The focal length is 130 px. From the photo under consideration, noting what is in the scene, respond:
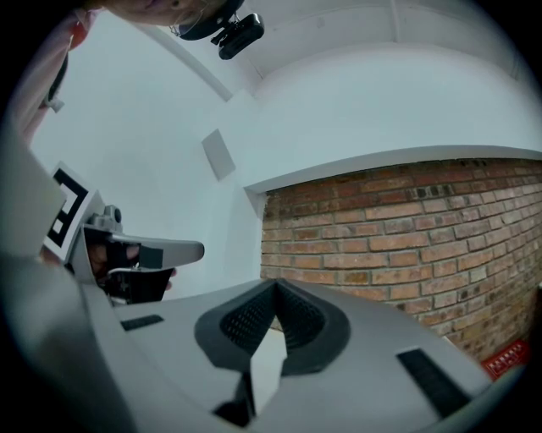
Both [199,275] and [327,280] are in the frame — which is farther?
[199,275]

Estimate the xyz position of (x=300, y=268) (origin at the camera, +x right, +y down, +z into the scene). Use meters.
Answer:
(0.106, 0.222, 0.504)

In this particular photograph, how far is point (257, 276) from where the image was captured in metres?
0.579

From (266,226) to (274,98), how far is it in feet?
3.088

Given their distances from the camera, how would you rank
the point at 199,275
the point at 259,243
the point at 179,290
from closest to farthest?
the point at 179,290 < the point at 199,275 < the point at 259,243

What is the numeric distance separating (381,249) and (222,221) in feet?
2.085

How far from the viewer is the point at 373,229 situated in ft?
1.327

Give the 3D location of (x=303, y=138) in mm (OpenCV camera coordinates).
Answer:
(125, -334, 496)

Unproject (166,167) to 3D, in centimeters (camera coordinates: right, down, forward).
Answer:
(-45.9, -20.5, 42.7)

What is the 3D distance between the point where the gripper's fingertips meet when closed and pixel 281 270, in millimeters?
477

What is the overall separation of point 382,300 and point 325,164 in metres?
0.526

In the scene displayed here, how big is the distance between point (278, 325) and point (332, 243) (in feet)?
1.417

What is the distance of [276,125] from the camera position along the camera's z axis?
0.622 metres

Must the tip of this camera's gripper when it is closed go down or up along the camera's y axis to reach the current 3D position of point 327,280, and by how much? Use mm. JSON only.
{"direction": "down", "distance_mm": 195}

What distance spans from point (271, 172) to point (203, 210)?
36.6cm

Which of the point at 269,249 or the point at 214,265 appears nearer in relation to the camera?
the point at 214,265

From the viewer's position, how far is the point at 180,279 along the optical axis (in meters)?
0.417

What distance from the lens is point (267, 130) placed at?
2.132 ft

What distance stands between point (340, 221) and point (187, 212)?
2.112 ft

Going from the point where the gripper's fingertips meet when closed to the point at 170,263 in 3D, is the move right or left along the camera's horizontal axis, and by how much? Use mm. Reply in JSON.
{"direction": "left", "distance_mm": 102}

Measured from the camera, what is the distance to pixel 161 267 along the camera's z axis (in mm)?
98

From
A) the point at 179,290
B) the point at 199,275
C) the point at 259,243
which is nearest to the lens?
the point at 179,290

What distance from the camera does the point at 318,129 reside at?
0.470 metres

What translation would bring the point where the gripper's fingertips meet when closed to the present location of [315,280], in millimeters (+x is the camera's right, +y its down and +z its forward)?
(167, 202, 350)

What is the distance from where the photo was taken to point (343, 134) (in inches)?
15.92

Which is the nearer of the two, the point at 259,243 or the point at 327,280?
the point at 327,280

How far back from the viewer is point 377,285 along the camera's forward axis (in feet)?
1.114
